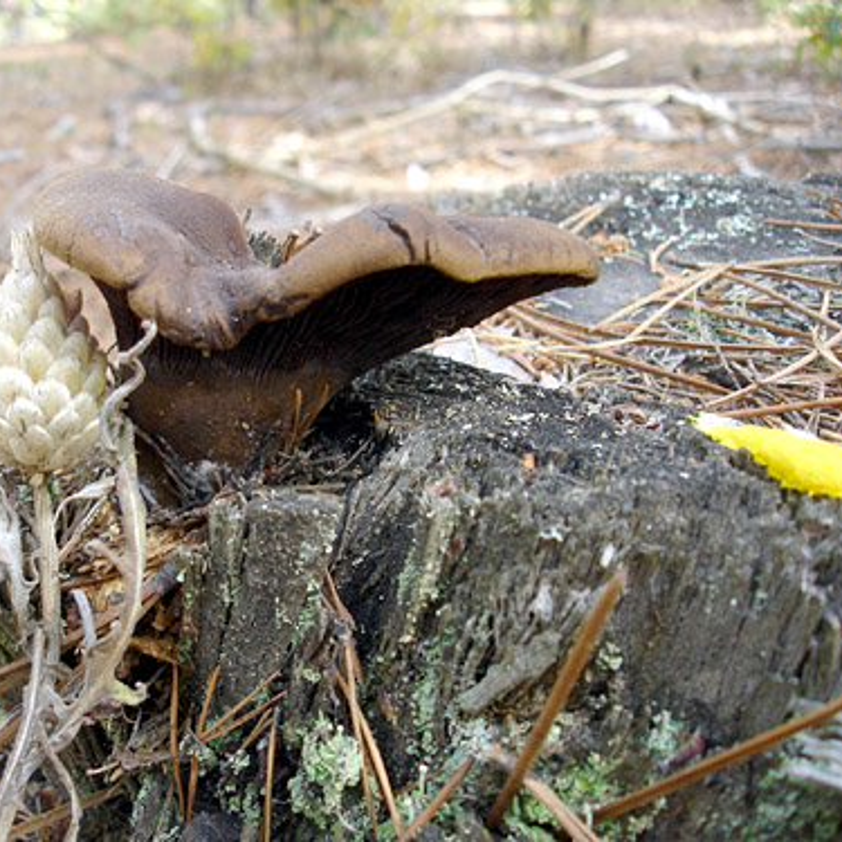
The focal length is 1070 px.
The width across the dead twig seen at (560, 692) works out to 0.003m.
The longest side of the brown mushroom seen at (290, 308) is approximately 0.107m.
The estimated depth of the dead twig seen at (560, 692) from the camera is 0.177m.
